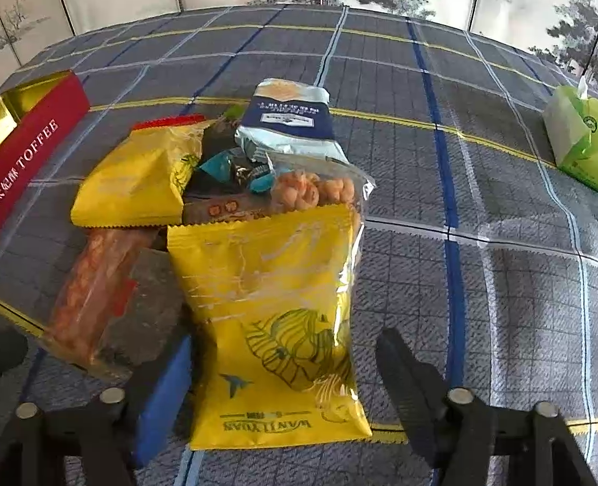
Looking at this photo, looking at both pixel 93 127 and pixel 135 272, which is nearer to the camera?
pixel 135 272

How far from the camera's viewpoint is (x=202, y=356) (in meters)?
0.105

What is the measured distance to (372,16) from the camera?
1.354ft

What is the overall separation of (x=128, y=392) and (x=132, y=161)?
0.453 feet

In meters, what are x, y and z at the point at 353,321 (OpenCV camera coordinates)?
(0.025, 0.036, 0.145)

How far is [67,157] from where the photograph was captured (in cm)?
22.4

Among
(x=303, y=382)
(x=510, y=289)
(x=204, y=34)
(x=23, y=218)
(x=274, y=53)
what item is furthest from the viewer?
(x=204, y=34)

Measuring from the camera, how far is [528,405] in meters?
0.112

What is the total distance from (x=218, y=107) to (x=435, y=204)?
0.614 ft

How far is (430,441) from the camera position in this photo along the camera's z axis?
63 millimetres

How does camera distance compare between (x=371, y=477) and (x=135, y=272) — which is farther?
(x=135, y=272)

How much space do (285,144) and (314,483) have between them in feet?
0.521

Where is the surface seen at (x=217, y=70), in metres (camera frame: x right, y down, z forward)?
(-0.083, -0.180, 0.291)

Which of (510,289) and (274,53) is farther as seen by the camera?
(274,53)

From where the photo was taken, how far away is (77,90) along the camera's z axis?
0.244 metres

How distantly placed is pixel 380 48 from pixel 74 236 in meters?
0.372

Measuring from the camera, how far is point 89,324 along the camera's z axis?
0.123m

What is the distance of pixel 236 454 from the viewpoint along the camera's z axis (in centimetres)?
11.1

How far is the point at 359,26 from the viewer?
373 millimetres

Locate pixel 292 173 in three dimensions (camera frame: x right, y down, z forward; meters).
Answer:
(-0.003, -0.032, 0.145)

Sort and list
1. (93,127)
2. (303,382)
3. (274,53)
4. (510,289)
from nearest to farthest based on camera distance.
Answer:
(303,382), (510,289), (93,127), (274,53)

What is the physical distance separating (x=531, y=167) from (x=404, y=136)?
11.7cm

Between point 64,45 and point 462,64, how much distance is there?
31.30 inches
